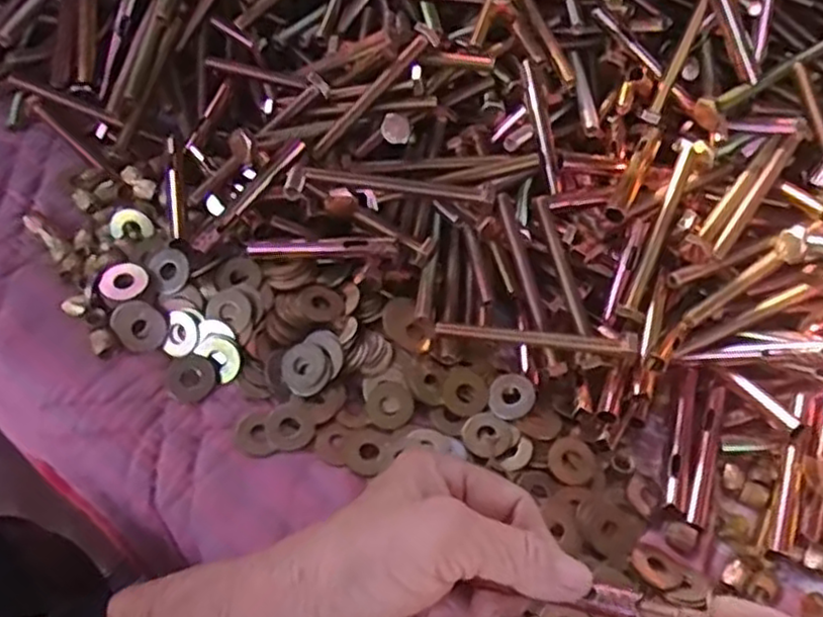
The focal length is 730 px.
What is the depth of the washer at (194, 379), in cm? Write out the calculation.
Endpoints: (166, 379), (217, 379)
True span ≈ 2.7 cm
Span in the image = 217 - 166 = 51 px
Depth = focal length * true span / span in the image = 730 * 2.7 / 51 = 38.6 cm
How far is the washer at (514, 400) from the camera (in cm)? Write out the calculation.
Endpoints: (488, 398), (535, 398)
True span ≈ 2.5 cm
Span in the image = 535 - 488 = 47 px
Depth = focal length * true span / span in the image = 730 * 2.5 / 47 = 38.8 cm
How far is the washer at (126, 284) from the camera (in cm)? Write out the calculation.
Endpoints: (98, 282), (149, 282)
True span ≈ 2.7 cm
Span in the image = 149 - 98 = 51 px
Depth = focal length * true span / span in the image = 730 * 2.7 / 51 = 38.6 cm
